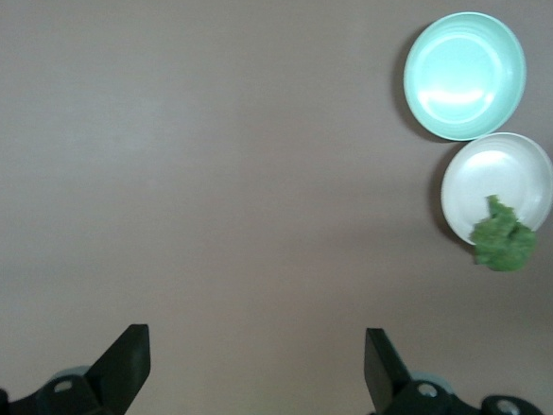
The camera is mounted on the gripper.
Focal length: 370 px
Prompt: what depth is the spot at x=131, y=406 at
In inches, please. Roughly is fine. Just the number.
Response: 26

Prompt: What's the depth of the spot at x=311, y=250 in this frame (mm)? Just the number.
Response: 635

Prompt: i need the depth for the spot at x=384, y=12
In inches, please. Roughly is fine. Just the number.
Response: 23

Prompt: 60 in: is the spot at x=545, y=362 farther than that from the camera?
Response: no

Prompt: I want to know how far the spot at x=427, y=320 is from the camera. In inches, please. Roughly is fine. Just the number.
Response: 26

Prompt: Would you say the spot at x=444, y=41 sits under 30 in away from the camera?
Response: yes

